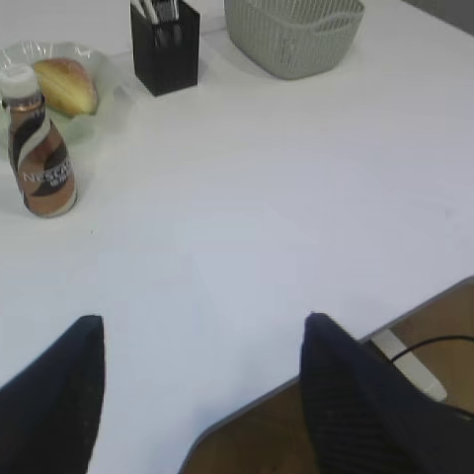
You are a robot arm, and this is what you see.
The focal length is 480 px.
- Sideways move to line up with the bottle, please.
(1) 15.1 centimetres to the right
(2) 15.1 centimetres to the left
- 2
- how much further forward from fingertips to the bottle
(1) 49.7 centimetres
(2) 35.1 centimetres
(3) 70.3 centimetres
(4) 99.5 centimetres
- 2
